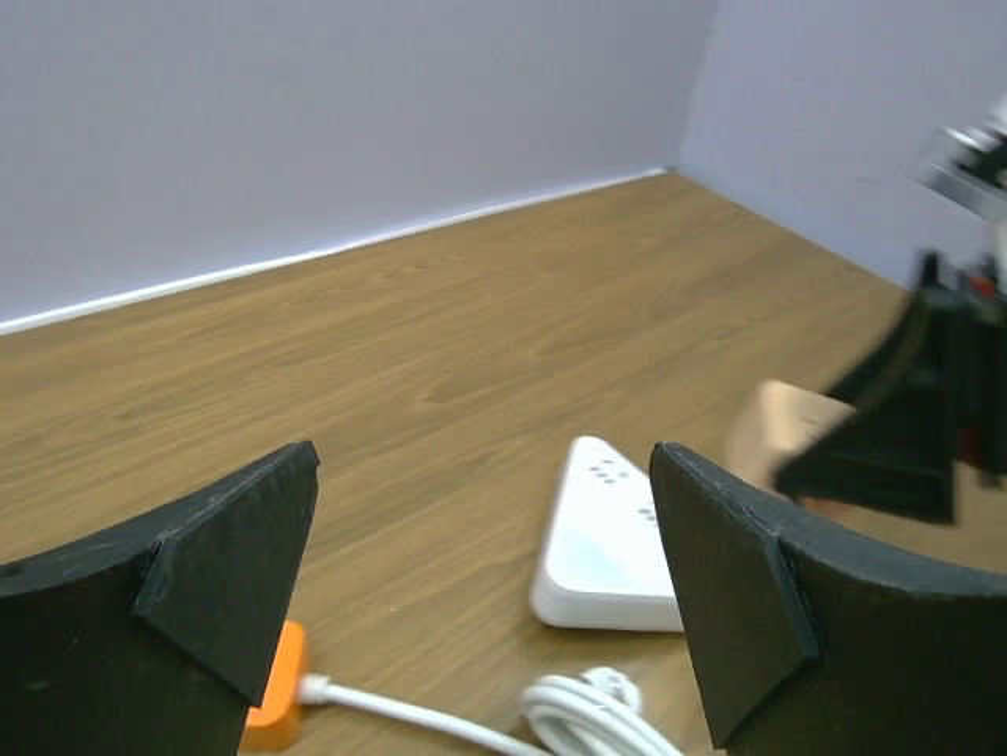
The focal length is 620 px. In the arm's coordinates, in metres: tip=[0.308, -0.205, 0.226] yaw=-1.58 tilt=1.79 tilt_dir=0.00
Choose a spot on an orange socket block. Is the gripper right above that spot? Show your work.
Orange socket block: pixel (276, 709)
Going straight down, the gripper lands: below the image
Offset right in the image ≈ -0.085 m
Offset up in the image ≈ 0.017 m
Image right, in the arm's axes = (cos(yaw), sin(yaw)) = (cos(-1.58), sin(-1.58)) = (-0.009, -1.000)
Image up, in the arm's axes = (-sin(yaw), cos(yaw)) = (1.000, -0.009)
Move = offset right * image right + offset up * image up = -0.085 * (-0.009, -1.000) + 0.017 * (1.000, -0.009) = (0.018, 0.085) m
Target = tip + move = (0.308, -0.205) + (0.018, 0.085) = (0.326, -0.120) m
Length of the move = sqrt(0.018^2 + 0.085^2) = 0.087 m
Lined up (within 0.02 m)? 0.087 >= 0.02, so no
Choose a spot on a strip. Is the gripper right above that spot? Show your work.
Strip: pixel (606, 528)
Going straight down, the gripper lands: below the image
Offset right in the image ≈ 0.074 m
Offset up in the image ≈ 0.117 m
Image right, in the arm's axes = (cos(yaw), sin(yaw)) = (cos(-1.58), sin(-1.58)) = (-0.009, -1.000)
Image up, in the arm's axes = (-sin(yaw), cos(yaw)) = (1.000, -0.009)
Move = offset right * image right + offset up * image up = 0.074 * (-0.009, -1.000) + 0.117 * (1.000, -0.009) = (0.116, -0.075) m
Target = tip + move = (0.308, -0.205) + (0.116, -0.075) = (0.424, -0.280) m
Length of the move = sqrt(0.116^2 + (-0.075)^2) = 0.138 m
Lined up (within 0.02 m)? 0.138 >= 0.02, so no
